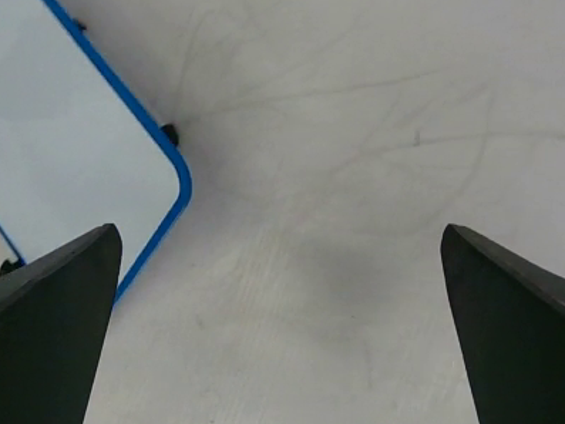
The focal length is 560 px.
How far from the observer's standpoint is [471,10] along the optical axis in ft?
1.440

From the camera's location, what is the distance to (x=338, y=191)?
43.4cm

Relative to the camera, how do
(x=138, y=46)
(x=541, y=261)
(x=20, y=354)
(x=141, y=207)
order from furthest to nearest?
(x=138, y=46) > (x=541, y=261) > (x=141, y=207) > (x=20, y=354)

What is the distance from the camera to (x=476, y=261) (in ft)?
0.413

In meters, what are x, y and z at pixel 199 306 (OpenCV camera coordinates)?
(-0.064, 0.073, 0.436)

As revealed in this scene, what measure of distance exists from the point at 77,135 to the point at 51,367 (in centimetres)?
24.9

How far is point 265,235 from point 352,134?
10.5 cm

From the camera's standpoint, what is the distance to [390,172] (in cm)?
43.1

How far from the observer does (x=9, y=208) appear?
16.54 inches

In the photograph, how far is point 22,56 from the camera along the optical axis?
337 millimetres

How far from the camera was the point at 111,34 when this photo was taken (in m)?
0.469

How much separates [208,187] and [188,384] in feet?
0.499

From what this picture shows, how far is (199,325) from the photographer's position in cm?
43.4

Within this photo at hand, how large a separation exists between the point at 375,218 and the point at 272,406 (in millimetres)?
160

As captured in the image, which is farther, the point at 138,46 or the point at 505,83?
the point at 138,46

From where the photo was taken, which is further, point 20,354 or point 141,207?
point 141,207

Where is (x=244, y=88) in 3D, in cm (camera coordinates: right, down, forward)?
(-3.2, -10.1, 45.1)

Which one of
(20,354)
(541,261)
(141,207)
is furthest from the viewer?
(541,261)

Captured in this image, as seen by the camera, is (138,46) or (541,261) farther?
(138,46)

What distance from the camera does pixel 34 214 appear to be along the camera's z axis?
0.398 metres

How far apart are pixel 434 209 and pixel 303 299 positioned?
12.1 centimetres

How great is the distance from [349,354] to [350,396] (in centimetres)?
2.9

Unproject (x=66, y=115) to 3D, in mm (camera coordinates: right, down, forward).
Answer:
(-131, -58, 332)
